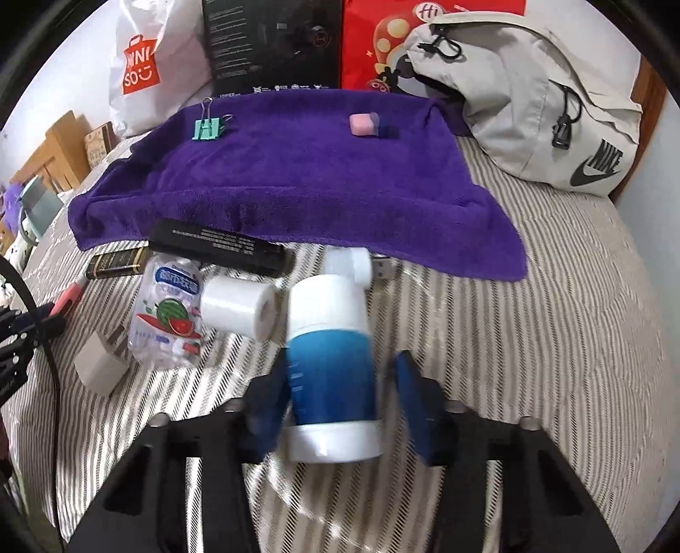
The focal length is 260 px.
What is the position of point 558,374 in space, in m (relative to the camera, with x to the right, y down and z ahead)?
(0.133, 0.054, 0.115)

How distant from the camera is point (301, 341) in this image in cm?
9.9

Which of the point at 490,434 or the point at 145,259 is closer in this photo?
the point at 490,434

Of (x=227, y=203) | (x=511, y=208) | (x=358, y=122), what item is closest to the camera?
(x=227, y=203)

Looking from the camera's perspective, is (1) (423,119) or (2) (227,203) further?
(1) (423,119)

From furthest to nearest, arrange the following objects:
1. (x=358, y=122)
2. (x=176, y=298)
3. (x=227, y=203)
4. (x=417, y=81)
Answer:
(x=417, y=81) > (x=358, y=122) > (x=227, y=203) > (x=176, y=298)

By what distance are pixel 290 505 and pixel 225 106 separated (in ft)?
1.274

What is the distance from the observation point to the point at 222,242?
0.130 meters

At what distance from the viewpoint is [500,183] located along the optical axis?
0.209m

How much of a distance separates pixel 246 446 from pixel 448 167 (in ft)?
0.672

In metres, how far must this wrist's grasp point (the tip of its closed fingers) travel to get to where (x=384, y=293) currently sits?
0.043

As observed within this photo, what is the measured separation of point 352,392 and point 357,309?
0.034 metres

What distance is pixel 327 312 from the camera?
10.1 centimetres

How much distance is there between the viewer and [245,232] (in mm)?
154

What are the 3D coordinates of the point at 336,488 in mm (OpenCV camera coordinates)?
(-4, 89, 91)

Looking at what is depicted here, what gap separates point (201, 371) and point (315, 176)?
0.160m

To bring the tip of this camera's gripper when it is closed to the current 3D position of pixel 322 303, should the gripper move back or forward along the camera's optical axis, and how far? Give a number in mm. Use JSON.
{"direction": "back", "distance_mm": 26}

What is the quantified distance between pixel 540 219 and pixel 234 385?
0.272m

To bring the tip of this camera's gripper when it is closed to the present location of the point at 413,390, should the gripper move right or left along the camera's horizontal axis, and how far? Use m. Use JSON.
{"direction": "right", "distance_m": 0.024}

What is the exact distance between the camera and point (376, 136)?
0.231 meters

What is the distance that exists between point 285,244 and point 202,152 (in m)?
0.177

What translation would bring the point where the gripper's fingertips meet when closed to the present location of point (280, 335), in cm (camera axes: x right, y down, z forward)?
(-3.5, -1.2, 0.2)

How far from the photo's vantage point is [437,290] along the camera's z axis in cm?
14.5

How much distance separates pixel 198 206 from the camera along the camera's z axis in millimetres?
137

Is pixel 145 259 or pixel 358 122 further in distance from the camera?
pixel 358 122

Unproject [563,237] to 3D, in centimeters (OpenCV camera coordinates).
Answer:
(20.4, -4.8, 17.7)

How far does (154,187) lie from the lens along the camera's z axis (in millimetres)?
196
